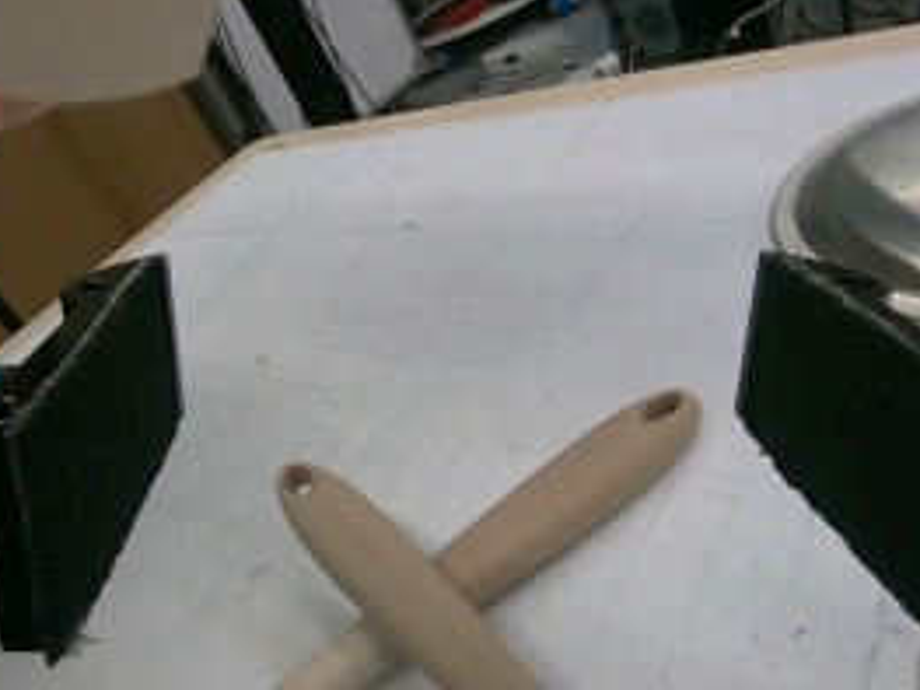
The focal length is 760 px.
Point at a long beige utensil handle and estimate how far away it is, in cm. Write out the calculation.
Pixel: (362, 551)
Endpoints: (371, 616), (427, 563)
Size in the image = sqrt((427 - 371)^2 + (616 - 563)^2) = 77 px
Actual size: about 2.0 cm
Depth = focal length * actual size / size in the image = 760 * 2.0 / 77 = 19.7 cm
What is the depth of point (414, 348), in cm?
34.6
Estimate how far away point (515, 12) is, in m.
2.898
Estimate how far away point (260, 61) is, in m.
1.670
